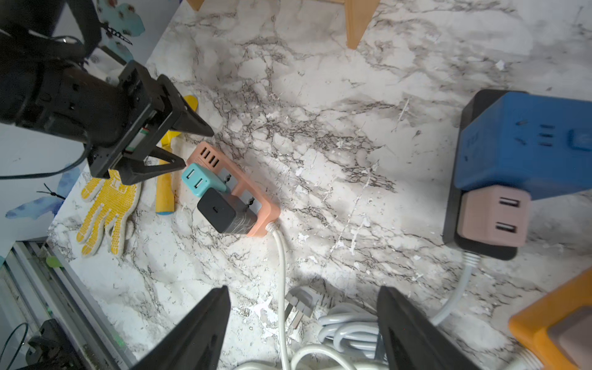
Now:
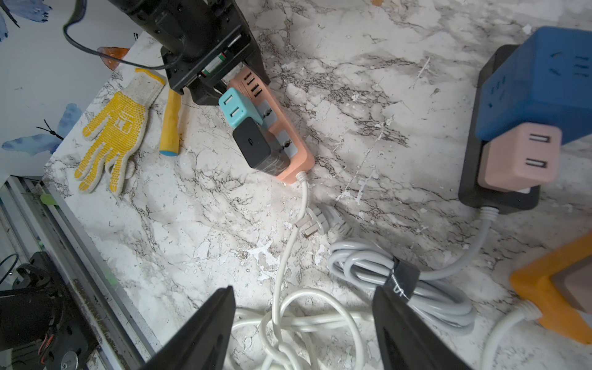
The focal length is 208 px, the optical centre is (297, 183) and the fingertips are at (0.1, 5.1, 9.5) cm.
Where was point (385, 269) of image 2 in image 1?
[373, 335]
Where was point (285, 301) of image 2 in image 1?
[292, 359]
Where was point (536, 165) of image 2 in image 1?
[507, 229]
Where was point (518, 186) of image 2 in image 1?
[494, 243]
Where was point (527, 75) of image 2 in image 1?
[494, 143]
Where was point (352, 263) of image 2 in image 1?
[341, 338]
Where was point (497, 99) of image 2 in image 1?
[471, 155]
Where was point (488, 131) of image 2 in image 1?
[465, 185]
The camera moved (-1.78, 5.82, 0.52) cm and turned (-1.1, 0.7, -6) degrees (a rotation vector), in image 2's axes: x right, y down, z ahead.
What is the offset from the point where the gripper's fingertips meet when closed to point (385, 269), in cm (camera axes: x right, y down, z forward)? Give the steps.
Match in image 1: (373, 335)
Lens distortion: small
Corrected for the turn = (373, 335) rotated by (1.1, -0.7, 6) degrees = (353, 335)
Disparity in y = 335 − 269 = 66 px
Pixels from centre = 335 − 183 = 152 px
Depth = (focal length × move down − pixels from centre × move ahead) / disparity = (208 × 5.82 − 152 × 0.52) / 66 = (1210.56 − 79.04) / 66 = 1131.52 / 66 = 17.1 cm
Right of the camera ≈ 7.3 cm
Down from the camera ≈ 6.6 cm
Offset = (right, down, depth) − fingertips = (7.3, 6.6, 17.1) − (0.1, 5.1, 9.5) = (7.2, 1.5, 7.6) cm
Is that point where the fingertips would close? no
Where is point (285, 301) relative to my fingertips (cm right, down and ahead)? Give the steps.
Match in image 1: (292, 359)
Lens distortion: small
Corrected for the turn = (292, 359) rotated by (1.1, -0.7, 6) degrees = (272, 351)
Disparity in y = 351 − 301 = 50 px
Pixels from centre = 351 − 183 = 168 px
Depth = (focal length × move down − pixels from centre × move ahead) / disparity = (208 × 5.82 − 168 × 0.52) / 50 = (1210.56 − 87.36) / 50 = 1123.2 / 50 = 22.5 cm
Right of the camera ≈ -1.3 cm
Down from the camera ≈ 12.0 cm
Offset = (right, down, depth) − fingertips = (-1.3, 12.0, 22.5) − (0.1, 5.1, 9.5) = (-1.4, 6.9, 13.0) cm
Is that point where the fingertips would close? no
